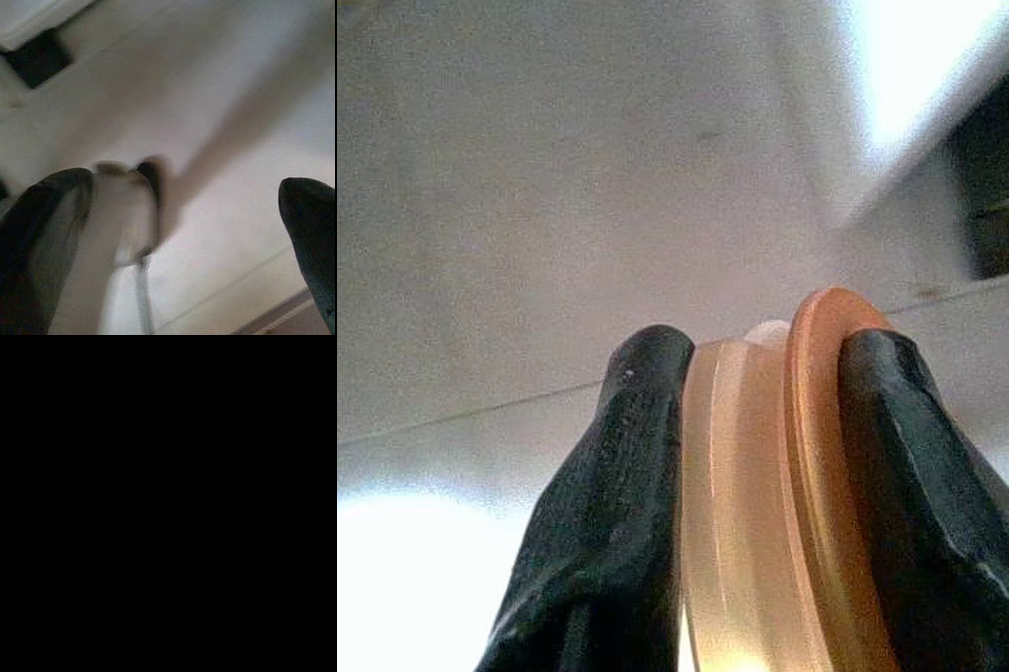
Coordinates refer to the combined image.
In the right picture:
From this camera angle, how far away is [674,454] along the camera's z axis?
7.3 centimetres

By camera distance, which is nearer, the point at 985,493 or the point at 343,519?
the point at 985,493

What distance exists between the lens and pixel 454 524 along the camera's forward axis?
0.75m

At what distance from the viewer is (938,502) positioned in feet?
0.20

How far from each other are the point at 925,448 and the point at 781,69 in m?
0.64

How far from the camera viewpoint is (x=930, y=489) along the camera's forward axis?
0.06 meters

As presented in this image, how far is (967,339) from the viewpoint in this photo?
600 millimetres

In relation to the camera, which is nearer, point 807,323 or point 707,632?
point 707,632

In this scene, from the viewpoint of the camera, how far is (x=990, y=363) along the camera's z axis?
0.60 meters

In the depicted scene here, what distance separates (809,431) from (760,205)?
580 millimetres

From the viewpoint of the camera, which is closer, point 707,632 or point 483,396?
point 707,632

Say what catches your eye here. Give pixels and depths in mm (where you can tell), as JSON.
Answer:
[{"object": "orange-lidded jar", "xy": [784, 508], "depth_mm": 79}, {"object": "pale floor", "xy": [513, 180]}]

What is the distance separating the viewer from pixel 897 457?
0.218 feet

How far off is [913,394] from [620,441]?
0.04 meters

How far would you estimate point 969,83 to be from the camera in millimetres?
208

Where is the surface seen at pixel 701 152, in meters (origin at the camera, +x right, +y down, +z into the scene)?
(0.033, -0.205, 0.641)

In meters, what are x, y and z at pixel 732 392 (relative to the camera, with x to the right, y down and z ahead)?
(0.010, 0.009, 0.092)

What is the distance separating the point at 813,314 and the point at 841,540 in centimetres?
4.0
